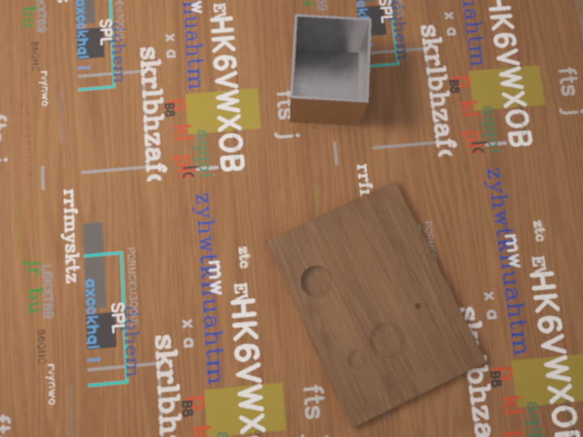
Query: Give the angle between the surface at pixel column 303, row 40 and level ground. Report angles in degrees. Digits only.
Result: 90
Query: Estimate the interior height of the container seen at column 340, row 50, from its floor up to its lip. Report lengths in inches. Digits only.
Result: 2.8
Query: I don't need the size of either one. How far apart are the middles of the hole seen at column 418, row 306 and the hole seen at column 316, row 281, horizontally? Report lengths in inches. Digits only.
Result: 4.3
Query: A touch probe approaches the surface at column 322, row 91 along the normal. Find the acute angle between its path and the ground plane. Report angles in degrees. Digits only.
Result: 90
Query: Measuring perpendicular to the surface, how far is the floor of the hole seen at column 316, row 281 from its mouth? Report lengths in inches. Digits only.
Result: 0.3
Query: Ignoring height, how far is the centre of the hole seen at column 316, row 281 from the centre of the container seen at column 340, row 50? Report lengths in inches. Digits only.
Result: 8.7
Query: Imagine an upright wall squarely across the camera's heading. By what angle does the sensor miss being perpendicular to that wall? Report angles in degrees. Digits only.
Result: 8
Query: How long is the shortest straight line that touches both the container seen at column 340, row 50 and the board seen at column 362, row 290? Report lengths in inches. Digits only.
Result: 3.0
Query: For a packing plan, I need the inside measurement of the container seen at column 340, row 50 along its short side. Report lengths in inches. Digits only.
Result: 2.9
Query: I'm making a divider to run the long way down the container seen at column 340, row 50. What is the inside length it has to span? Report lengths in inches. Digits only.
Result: 3.3
